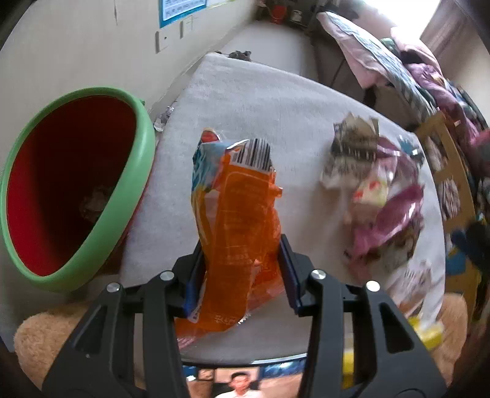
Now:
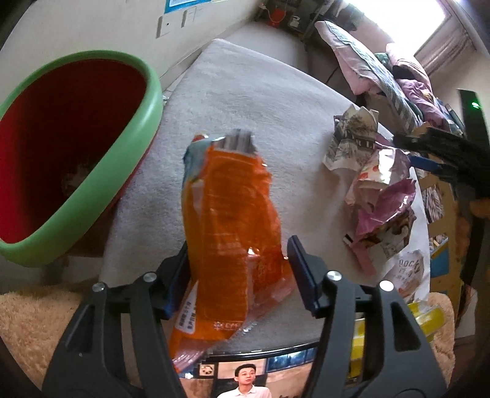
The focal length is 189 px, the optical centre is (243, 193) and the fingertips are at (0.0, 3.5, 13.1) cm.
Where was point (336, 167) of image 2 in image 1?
[332, 185]
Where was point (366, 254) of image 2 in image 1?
[366, 270]
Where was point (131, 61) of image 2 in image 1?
[120, 96]
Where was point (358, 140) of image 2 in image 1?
[356, 152]
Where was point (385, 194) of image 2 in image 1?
[390, 204]
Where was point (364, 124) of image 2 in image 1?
[362, 134]
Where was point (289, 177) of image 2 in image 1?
[283, 199]
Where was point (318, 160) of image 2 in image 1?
[315, 177]
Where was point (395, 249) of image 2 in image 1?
[397, 264]
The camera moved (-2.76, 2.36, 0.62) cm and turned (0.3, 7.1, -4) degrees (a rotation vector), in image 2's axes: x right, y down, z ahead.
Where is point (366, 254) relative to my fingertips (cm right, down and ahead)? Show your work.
Same point in image 1: (366, 270)
Lens distortion: large, but it mostly cancels out here
With the camera's turn undone = (366, 270) rotated by (-0.3, -7.1, 4) degrees = (330, 273)
Disparity in x = 330 - 366 = -36 px
Pixels from centre = 330 - 243 = 87 px
Depth = (focal length * move right - pixels from centre * move ahead) / disparity = (189 * (-2.76) - 87 * 0.62) / (-36) = (-521.64 - 53.94) / (-36) = -575.58 / (-36) = 16.0 cm
Right of the camera: about 12.9 cm
Down from the camera: about 6.5 cm
From the fingertips = (right, down, depth) - fingertips = (12.9, 6.5, 16.0) - (0.0, 3.5, 13.1) = (12.9, 3.0, 2.9) cm
Between the fingers? no
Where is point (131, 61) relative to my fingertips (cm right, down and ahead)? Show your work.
Same point in image 1: (120, 96)
Lens distortion: too large to triangulate
Depth by eye: about 13.8 cm
Right of the camera: about -12.1 cm
Down from the camera: about -14.1 cm
From the fingertips = (right, down, depth) - fingertips = (-12.1, -14.1, 13.8) - (0.0, 3.5, 13.1) = (-12.1, -17.6, 0.7) cm
Between the fingers? no
